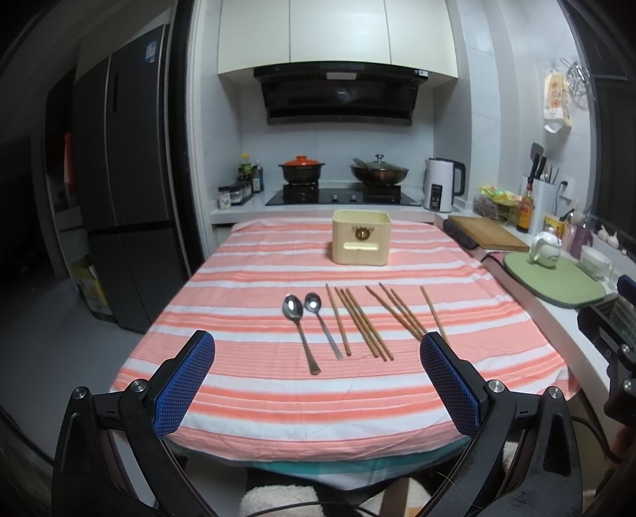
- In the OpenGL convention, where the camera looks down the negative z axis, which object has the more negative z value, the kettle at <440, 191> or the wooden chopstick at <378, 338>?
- The kettle
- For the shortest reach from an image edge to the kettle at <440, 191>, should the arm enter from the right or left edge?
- Right
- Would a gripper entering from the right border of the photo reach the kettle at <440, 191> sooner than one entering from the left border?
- Yes
